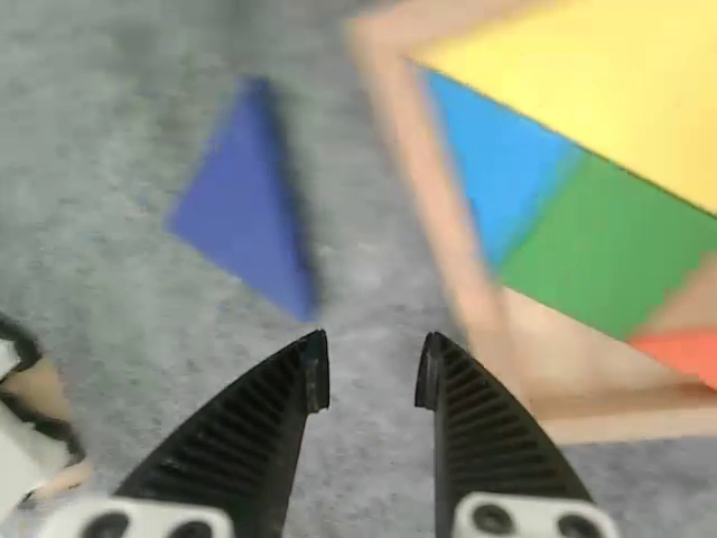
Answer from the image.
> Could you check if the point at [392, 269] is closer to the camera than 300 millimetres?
yes
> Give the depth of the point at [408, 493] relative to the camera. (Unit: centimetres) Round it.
~19 centimetres
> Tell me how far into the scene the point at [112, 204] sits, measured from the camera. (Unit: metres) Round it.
~0.15 metres
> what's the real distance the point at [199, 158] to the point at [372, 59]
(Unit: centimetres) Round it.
~5 centimetres
